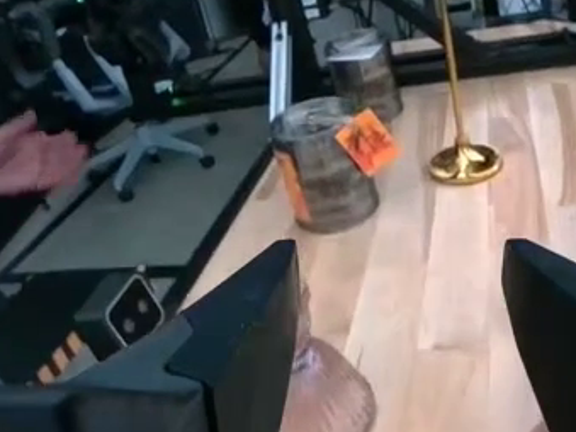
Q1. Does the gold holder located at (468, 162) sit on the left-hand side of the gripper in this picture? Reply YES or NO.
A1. NO

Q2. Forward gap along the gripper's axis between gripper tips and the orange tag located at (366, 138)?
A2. about 0.324 m

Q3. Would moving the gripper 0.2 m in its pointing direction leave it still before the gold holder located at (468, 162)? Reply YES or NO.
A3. YES

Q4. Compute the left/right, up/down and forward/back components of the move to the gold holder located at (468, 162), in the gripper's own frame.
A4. right: 0.085 m; down: 0.108 m; forward: 0.374 m

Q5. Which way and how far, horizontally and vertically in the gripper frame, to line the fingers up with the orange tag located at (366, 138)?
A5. left: 0.007 m; down: 0.071 m

